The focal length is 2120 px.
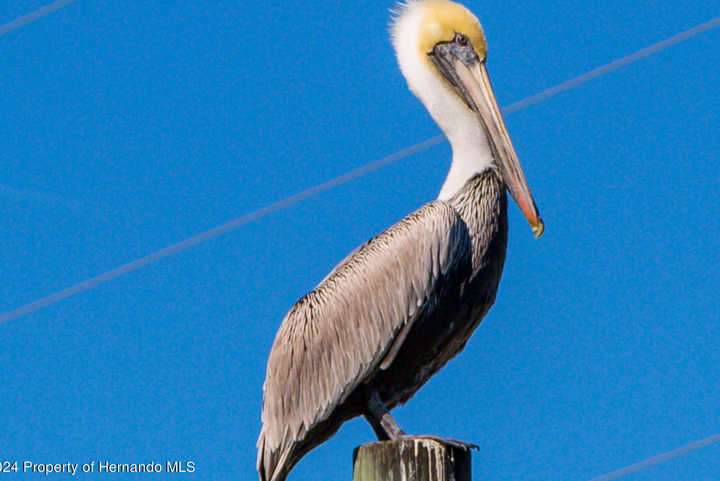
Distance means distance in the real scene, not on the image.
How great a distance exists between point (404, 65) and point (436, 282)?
2.12 metres

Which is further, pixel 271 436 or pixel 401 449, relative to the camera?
pixel 271 436

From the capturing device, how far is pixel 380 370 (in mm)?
10486

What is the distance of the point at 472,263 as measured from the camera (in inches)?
416

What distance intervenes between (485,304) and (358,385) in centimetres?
78

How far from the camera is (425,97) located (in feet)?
38.6

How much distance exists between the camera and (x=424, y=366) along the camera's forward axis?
35.1ft

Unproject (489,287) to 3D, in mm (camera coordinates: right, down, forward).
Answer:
(653, 238, 10666)

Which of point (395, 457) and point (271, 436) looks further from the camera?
point (271, 436)

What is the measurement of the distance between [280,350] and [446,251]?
1171 mm

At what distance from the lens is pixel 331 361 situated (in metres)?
10.7

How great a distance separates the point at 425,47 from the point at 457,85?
1.22 ft

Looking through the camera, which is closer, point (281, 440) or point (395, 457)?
point (395, 457)

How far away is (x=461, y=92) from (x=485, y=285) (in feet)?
5.42

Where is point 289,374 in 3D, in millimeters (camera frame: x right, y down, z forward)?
(-366, 691, 10923)

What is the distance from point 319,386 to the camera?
10720 mm

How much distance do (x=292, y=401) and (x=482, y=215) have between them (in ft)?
4.44

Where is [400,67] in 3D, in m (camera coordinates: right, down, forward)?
(0.23, -1.00, 12.21)

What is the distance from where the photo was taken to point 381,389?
420 inches

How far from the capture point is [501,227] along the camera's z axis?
1085 cm

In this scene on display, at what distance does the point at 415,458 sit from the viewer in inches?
328
